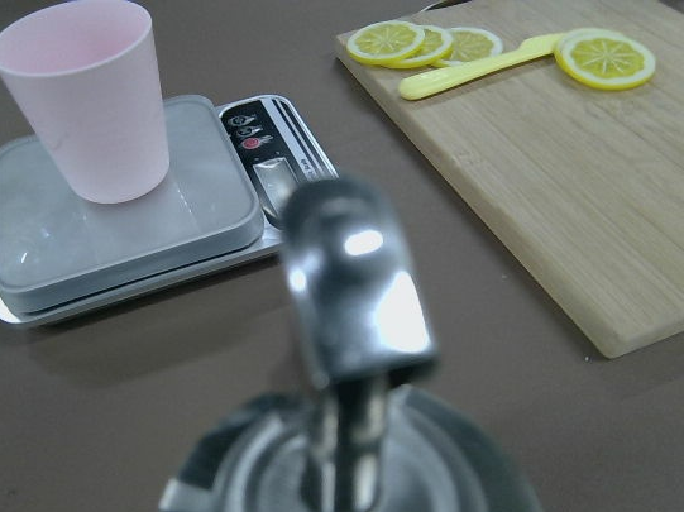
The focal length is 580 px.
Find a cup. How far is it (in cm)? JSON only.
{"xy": [100, 152], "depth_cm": 28.8}
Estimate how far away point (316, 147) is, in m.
0.368
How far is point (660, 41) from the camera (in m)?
0.411
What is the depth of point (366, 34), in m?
0.447
